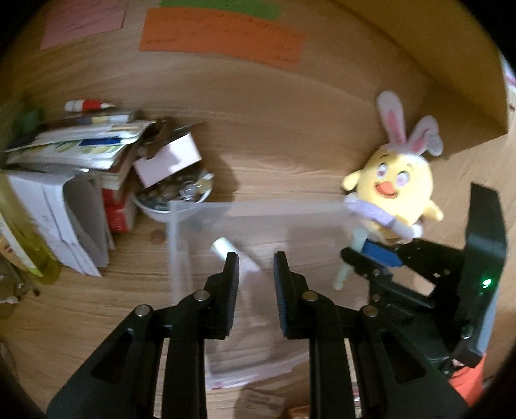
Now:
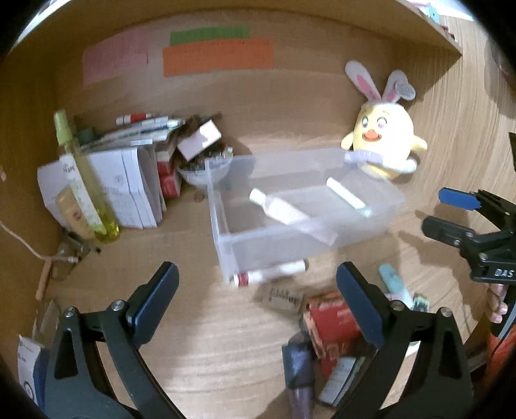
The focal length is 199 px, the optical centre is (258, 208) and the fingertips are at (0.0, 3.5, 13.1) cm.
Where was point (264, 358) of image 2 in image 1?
out of view
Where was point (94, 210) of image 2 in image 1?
[23, 252]
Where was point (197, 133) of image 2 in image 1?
[165, 150]
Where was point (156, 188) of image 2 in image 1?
[100, 225]
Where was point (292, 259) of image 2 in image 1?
[271, 357]
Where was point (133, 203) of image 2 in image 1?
[68, 248]
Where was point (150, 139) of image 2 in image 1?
[86, 162]
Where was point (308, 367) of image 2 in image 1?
out of view
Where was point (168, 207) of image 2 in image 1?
[118, 245]
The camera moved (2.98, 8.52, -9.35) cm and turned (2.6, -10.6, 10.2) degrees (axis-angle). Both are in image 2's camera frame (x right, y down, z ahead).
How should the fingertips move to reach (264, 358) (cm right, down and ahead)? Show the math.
In image 1: out of view, so can't triangulate
Estimated depth ≈ 15.0 cm
Right of the camera ≈ 0.6 cm
Down from the camera ≈ 14.3 cm
From the fingertips = (right, down, depth) − fingertips = (0.6, 14.3, 15.0) − (0.0, 3.5, 13.1) = (0.6, 10.8, 1.9) cm
Is that point where the fingertips would close? no
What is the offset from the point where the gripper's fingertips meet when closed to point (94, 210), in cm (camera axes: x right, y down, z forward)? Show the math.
In image 1: (23, 252)
Lens distortion: too large to triangulate
Estimated depth ≈ 21.5 cm
Right of the camera ≈ -23.6 cm
Down from the camera ≈ 0.3 cm
From the fingertips = (right, down, depth) − fingertips = (-23.6, 0.3, 21.5) − (0.0, 3.5, 13.1) = (-23.6, -3.2, 8.4) cm
Is that point where the fingertips would close? no
